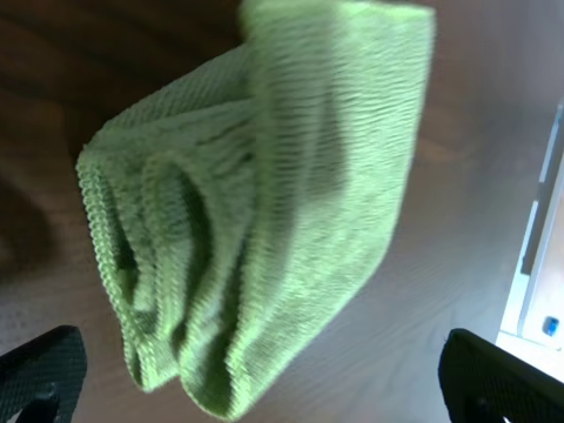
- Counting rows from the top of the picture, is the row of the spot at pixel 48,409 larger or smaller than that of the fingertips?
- larger
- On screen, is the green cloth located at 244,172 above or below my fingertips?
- above
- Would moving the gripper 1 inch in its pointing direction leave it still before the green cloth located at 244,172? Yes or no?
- no
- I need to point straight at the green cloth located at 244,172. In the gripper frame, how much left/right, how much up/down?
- left by 0.1 inches; up by 1.6 inches
